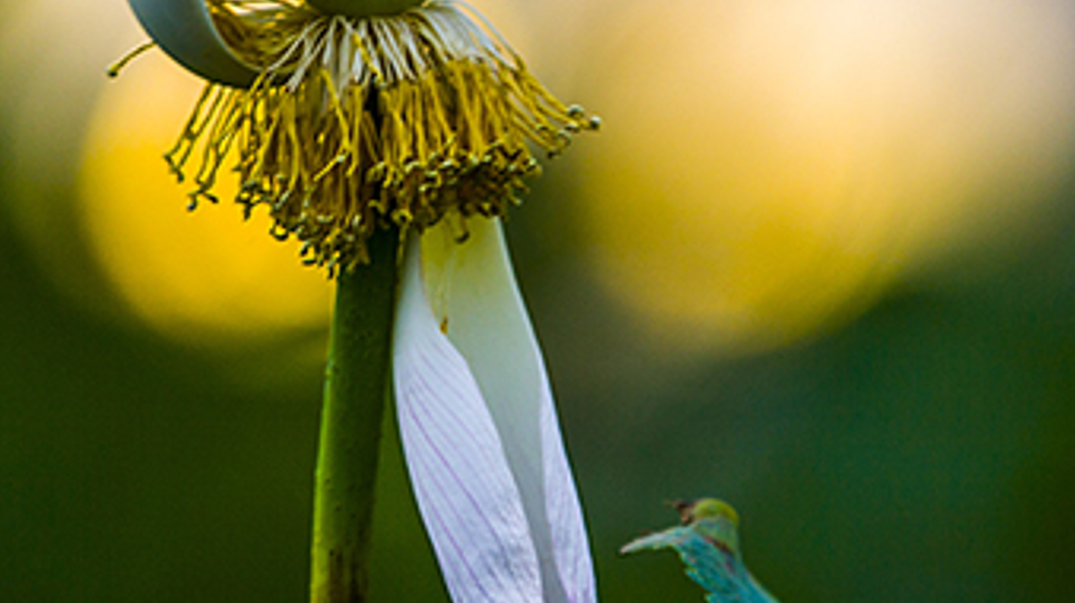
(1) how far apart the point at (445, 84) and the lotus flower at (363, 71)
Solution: approx. 1.5 centimeters
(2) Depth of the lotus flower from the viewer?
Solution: approx. 29.9 centimeters
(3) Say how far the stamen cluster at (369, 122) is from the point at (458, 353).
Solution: approx. 4.2 centimeters
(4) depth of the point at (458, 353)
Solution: approx. 27.8 centimeters
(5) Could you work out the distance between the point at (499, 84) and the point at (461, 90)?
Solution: approx. 0.9 centimeters
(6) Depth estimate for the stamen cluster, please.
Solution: approx. 30.2 centimeters
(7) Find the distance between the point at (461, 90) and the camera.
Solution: approx. 30.6 centimeters
